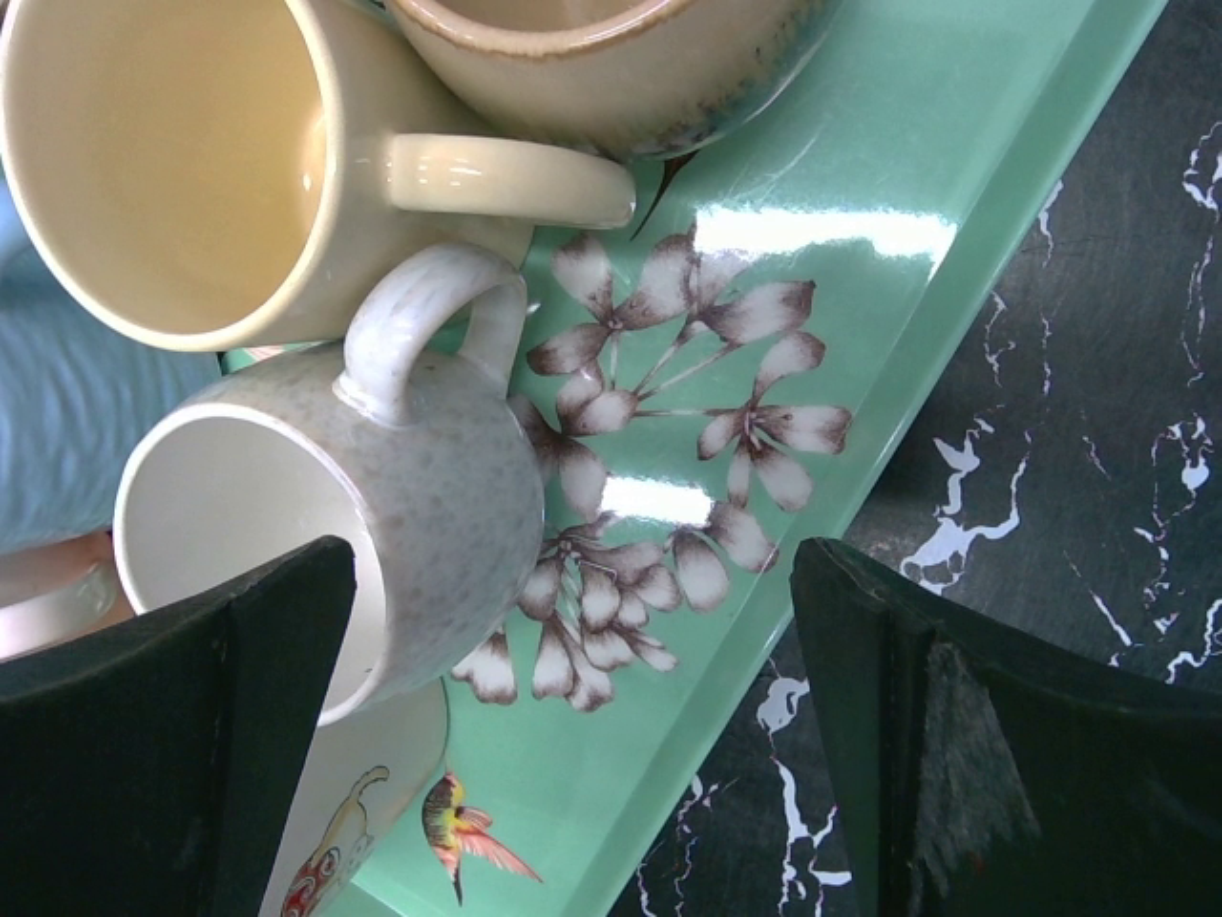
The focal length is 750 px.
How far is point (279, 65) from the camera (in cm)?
19.5
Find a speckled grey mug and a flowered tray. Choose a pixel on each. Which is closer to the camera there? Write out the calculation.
Speckled grey mug: pixel (379, 440), depth ≈ 16.2 cm
Flowered tray: pixel (732, 354), depth ≈ 21.4 cm
Compare the depths: 16.2 < 21.4
Closer to the camera: speckled grey mug
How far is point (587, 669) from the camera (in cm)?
25.1
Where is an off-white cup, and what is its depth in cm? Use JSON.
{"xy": [222, 163], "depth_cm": 19.8}
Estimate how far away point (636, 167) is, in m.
0.210
